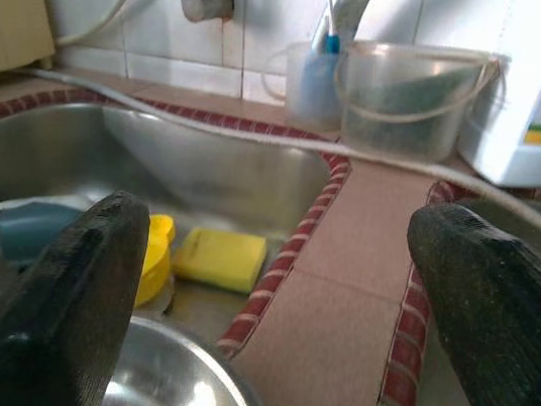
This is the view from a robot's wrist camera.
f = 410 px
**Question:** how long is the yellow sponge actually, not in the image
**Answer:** Approx. 0.095 m

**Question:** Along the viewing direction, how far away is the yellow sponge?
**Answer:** Approx. 0.447 m

